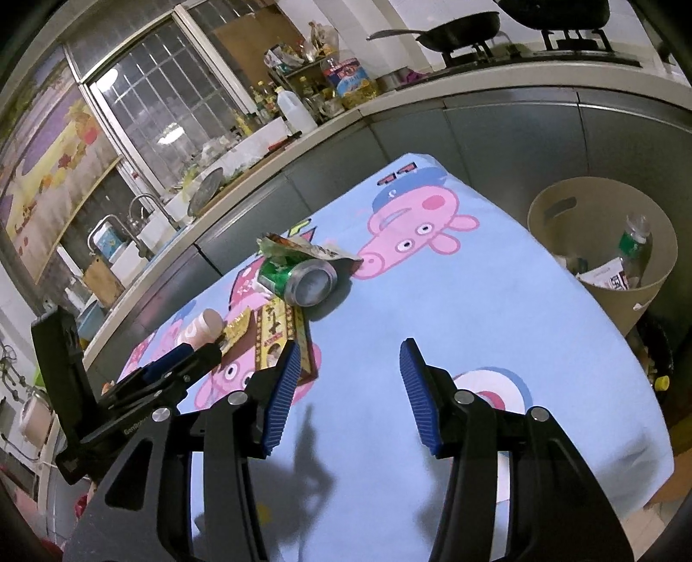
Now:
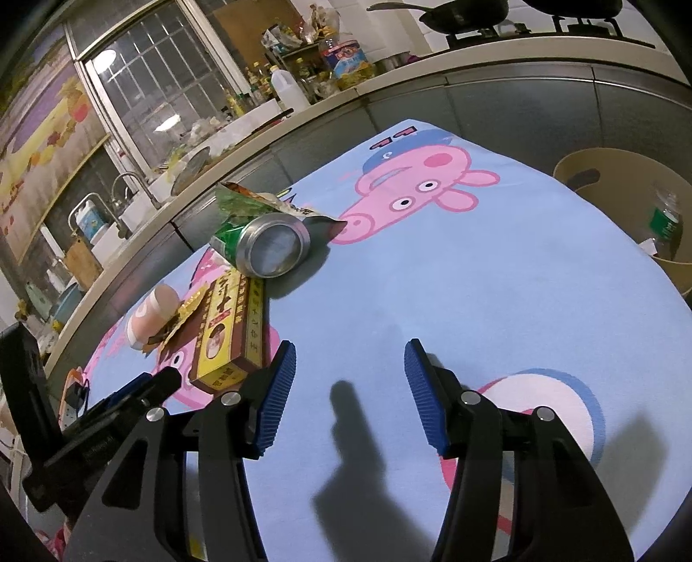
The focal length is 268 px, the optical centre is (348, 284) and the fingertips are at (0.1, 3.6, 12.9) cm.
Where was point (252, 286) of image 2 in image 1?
[296, 313]
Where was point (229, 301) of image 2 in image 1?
[279, 325]
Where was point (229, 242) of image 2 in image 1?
[279, 282]
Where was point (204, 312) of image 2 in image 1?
[257, 334]
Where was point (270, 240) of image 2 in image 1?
[310, 280]
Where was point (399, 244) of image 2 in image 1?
[402, 281]
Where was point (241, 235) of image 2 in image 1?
[288, 277]
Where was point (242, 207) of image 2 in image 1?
[281, 251]
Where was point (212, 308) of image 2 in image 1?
[264, 330]
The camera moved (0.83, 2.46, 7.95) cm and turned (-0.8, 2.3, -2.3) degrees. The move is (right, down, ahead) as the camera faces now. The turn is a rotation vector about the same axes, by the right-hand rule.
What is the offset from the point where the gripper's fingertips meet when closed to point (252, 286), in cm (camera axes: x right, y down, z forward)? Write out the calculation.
In image 1: (296, 313)
Lens distortion: too large to triangulate
Depth by eye: about 21.0 cm
Right of the camera: about -7.8 cm
Down from the camera: about 0.2 cm
Offset = (right, down, depth) - fingertips = (-7.8, 0.2, 21.0) - (0.1, 3.6, 12.9) = (-7.9, -3.4, 8.1) cm
Would closing now pinch that exact spot? no
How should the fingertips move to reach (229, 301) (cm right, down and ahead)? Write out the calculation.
In image 1: (279, 325)
Lens distortion: too large to triangulate
Depth by eye: about 20.1 cm
Right of the camera: about -9.6 cm
Down from the camera: about 1.4 cm
Offset = (right, down, depth) - fingertips = (-9.6, 1.4, 20.1) - (0.1, 3.6, 12.9) = (-9.7, -2.2, 7.2) cm
Would closing now pinch that exact spot? no
